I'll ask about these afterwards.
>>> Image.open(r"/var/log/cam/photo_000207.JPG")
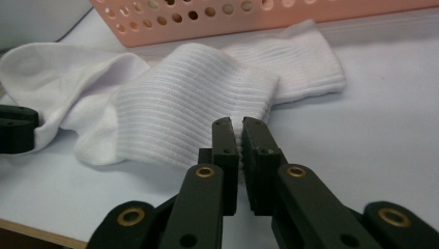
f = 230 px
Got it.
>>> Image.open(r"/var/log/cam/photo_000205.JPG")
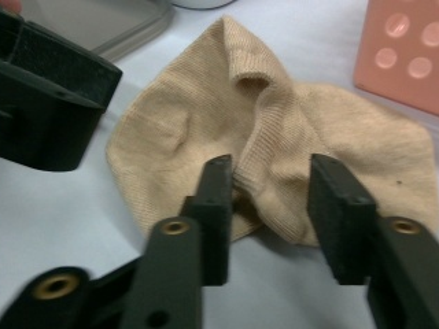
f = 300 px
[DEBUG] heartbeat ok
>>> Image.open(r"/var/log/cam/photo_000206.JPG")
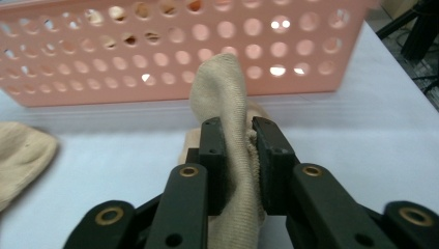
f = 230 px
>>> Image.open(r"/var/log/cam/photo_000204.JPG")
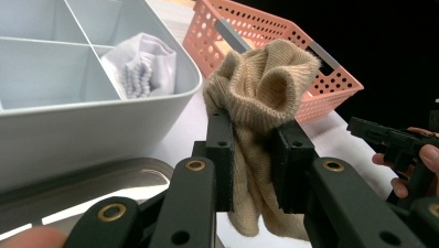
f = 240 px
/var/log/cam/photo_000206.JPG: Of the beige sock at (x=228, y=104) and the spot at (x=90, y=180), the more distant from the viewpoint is the spot at (x=90, y=180).
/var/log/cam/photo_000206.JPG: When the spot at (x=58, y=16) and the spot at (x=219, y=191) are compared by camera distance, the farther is the spot at (x=58, y=16).
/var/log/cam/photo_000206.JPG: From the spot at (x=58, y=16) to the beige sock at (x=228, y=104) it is 116mm.
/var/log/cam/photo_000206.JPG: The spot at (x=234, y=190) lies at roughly 80mm from the camera.
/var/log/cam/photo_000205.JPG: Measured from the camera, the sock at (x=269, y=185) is 94mm away.
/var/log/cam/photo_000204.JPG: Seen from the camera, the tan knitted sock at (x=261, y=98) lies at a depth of 98mm.
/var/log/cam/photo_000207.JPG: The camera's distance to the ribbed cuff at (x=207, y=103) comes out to 115mm.
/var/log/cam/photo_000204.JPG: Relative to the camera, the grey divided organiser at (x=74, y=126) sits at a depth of 127mm.
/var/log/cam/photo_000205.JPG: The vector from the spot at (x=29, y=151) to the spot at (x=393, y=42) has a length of 142mm.
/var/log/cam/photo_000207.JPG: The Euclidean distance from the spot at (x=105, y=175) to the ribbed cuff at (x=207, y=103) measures 82mm.
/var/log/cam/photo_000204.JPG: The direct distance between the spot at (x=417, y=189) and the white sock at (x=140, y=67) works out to 373mm.
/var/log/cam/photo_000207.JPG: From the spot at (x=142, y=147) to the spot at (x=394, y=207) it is 93mm.
